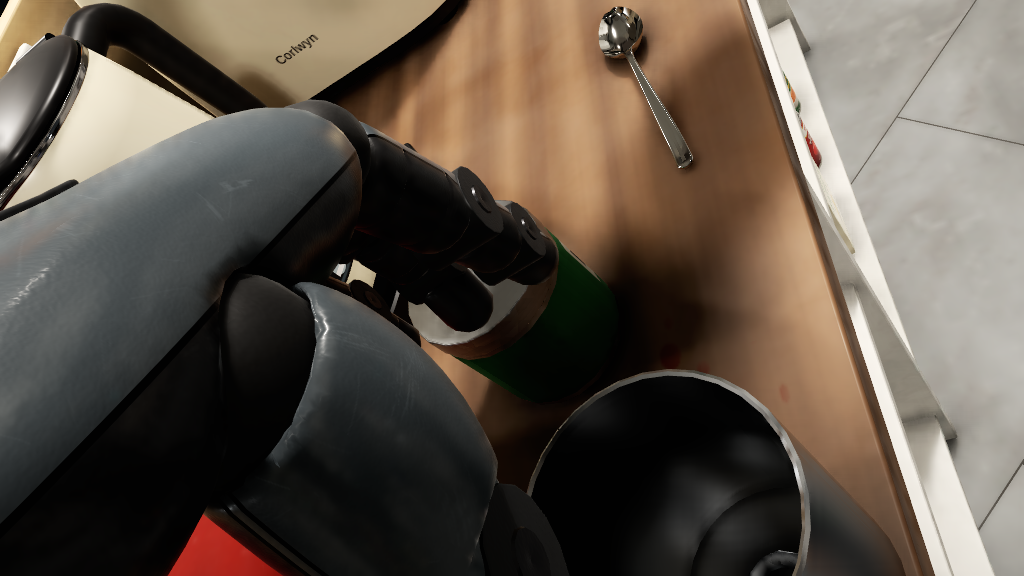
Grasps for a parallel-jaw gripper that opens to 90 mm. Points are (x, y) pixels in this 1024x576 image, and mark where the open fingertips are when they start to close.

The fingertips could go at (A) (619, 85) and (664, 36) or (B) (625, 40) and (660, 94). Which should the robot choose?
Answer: A

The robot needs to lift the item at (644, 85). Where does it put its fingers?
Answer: [[629, 107], [674, 80]]

